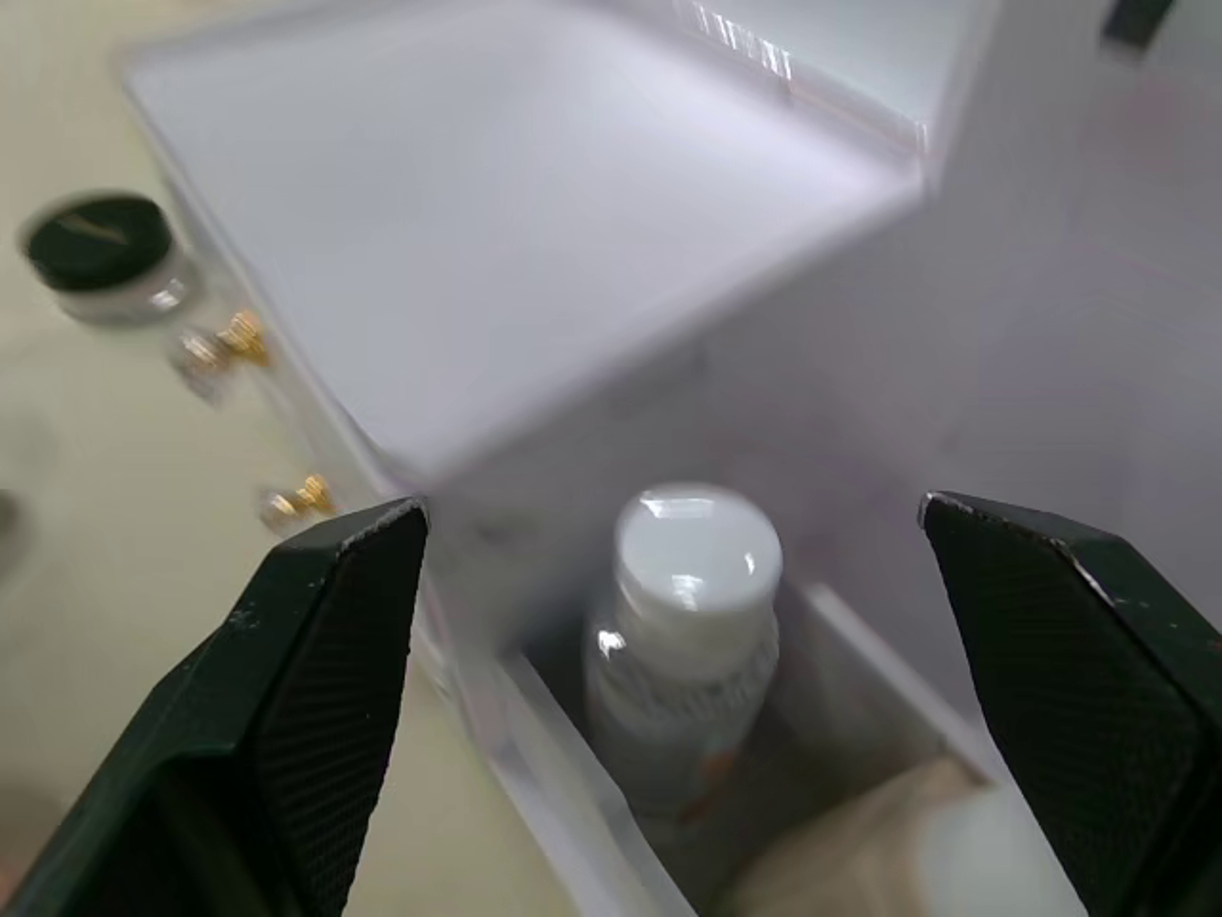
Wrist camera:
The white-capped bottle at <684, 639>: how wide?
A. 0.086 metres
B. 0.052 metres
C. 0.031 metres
C. 0.031 metres
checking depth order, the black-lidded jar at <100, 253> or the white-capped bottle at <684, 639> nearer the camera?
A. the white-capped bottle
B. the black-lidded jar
A. the white-capped bottle
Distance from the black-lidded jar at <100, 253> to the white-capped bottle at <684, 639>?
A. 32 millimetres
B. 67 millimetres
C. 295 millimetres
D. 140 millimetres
C. 295 millimetres
